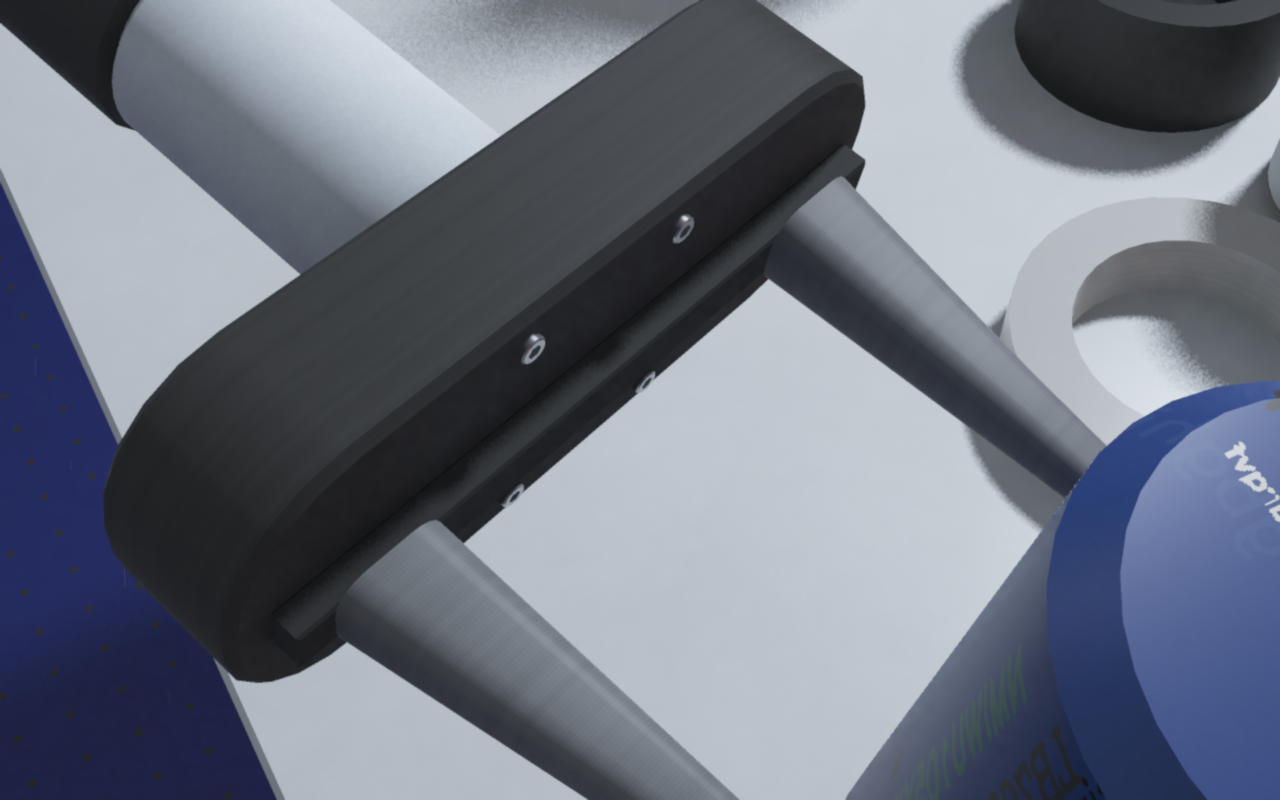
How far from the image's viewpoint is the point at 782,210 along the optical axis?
27.0 centimetres

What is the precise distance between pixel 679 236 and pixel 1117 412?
0.814ft

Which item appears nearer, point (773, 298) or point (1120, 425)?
point (1120, 425)

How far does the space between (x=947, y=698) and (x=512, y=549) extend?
263 millimetres

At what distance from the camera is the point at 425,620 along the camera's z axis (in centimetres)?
21.5

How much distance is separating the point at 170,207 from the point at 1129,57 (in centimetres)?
33.7

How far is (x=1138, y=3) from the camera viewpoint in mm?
521

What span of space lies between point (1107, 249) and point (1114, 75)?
85mm

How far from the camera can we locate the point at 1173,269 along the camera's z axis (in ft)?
1.641

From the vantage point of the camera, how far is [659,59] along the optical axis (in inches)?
9.95

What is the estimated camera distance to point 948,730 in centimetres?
19.9

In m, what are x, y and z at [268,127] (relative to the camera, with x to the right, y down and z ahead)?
(-0.060, -0.044, 0.251)

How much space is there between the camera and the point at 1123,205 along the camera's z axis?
498 millimetres

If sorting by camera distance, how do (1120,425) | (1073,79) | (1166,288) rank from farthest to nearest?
(1073,79), (1166,288), (1120,425)

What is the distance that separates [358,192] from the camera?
245 mm

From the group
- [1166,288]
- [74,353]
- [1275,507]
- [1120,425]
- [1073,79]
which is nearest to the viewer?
[1275,507]

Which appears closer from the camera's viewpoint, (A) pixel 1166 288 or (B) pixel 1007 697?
(B) pixel 1007 697

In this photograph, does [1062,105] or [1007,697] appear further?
[1062,105]

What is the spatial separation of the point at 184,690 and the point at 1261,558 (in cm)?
124.0

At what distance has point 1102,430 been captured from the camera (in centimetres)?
44.6

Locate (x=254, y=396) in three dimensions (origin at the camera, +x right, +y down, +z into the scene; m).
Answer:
(-0.052, 0.000, 0.208)

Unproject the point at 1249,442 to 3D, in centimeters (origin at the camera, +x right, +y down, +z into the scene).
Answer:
(7.1, 0.5, 17.9)

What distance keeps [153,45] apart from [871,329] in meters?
0.130
